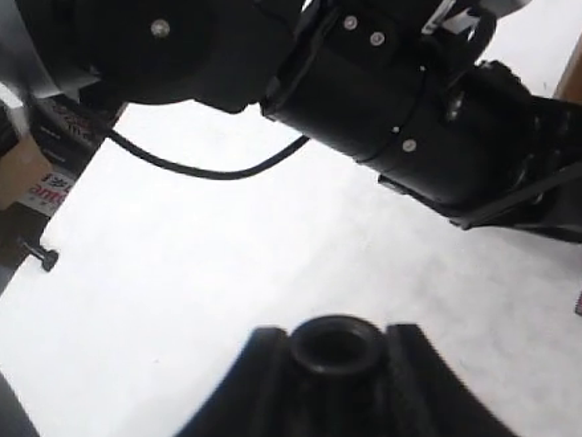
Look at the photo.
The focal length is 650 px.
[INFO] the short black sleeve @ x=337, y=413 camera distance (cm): 10.8
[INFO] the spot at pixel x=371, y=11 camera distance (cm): 23.6
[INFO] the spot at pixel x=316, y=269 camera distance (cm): 46.3
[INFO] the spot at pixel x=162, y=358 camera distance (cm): 52.7
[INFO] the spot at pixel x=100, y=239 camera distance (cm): 66.5
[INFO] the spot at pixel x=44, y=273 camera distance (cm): 70.6
